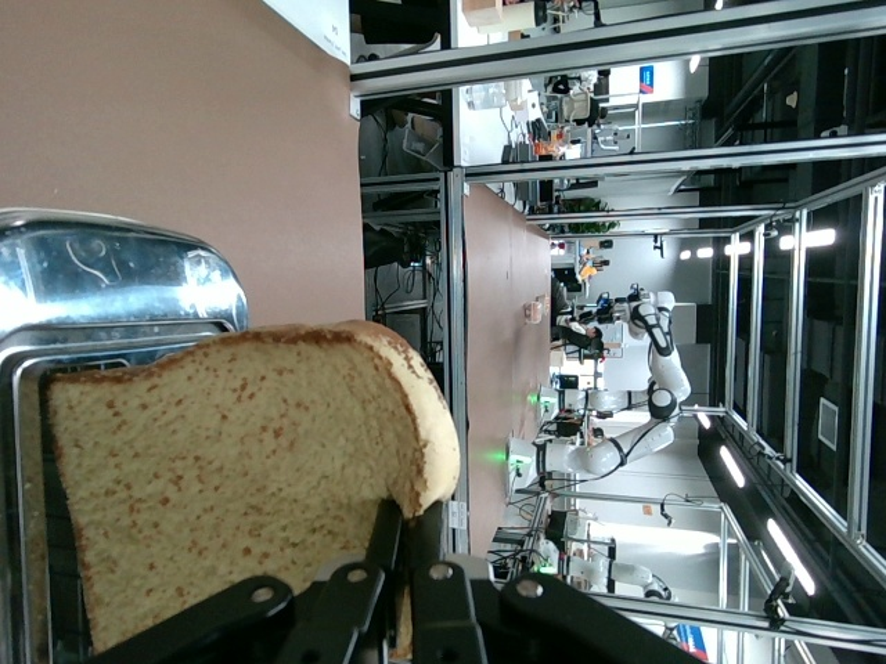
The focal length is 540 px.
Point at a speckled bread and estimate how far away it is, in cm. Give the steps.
Location: (226, 462)
Edge pixels: (72, 515), (452, 420)
Span in the image = √((452 - 72)² + (515 - 420)²) = 392 px
Physical span ≈ 12.4 cm
Distance = focal length × physical span / span in the image = 540 × 12.4 / 392 = 17.1 cm
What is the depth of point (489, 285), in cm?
168.3
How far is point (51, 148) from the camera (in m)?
0.36
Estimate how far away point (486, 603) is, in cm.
11.2
